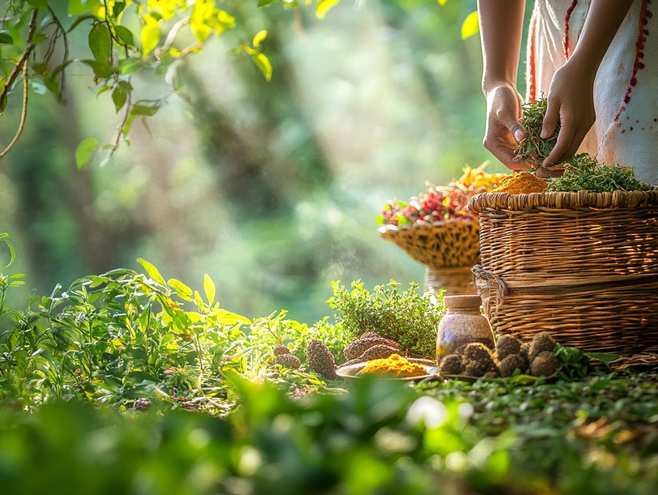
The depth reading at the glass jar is 6.1 feet.
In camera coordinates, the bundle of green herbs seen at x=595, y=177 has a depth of 6.2 feet.
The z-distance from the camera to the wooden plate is 6.0 feet.
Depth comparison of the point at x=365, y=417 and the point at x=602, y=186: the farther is the point at x=602, y=186.
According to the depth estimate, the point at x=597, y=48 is 6.4 feet from the camera.
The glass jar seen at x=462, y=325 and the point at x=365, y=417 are 2.2 feet apart.
